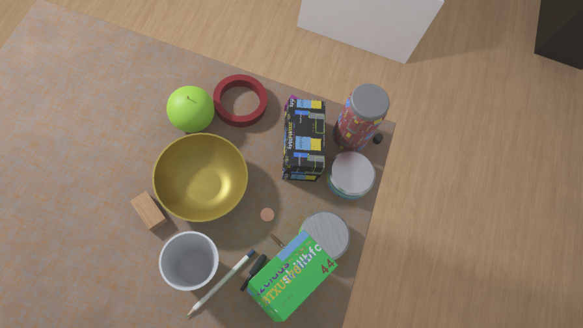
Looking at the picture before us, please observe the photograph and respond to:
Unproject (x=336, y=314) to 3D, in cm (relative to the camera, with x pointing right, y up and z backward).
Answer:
(7.4, -24.8, -70.0)

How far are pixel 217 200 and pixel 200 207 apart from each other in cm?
3.2

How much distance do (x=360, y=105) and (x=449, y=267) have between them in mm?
1262

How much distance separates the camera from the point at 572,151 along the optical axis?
1966 mm

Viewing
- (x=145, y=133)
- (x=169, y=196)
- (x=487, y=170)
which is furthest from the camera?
(x=487, y=170)

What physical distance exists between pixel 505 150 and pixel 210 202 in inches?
64.34

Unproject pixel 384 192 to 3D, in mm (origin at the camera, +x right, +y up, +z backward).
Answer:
(393, -122, -1789)

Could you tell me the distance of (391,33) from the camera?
6.155ft

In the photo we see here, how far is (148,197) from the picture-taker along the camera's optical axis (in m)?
0.711

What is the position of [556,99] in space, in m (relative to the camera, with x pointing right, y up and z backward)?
(1.285, 0.314, -2.061)

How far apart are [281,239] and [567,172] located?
173.8 centimetres

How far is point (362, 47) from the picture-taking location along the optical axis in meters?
2.016

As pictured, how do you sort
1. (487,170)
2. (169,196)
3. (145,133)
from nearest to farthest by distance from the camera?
(169,196) → (145,133) → (487,170)

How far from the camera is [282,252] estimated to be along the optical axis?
56.2 cm

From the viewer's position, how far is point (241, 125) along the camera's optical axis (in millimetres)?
789

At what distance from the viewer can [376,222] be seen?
1.740 metres

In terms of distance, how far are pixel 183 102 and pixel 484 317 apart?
1.495 metres

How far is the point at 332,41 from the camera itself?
2.030 m

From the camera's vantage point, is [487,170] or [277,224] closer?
[277,224]

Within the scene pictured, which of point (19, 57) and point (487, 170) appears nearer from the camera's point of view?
point (19, 57)

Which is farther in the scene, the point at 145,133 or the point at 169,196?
the point at 145,133

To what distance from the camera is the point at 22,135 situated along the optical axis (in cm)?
74.6

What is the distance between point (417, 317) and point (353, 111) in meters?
1.216
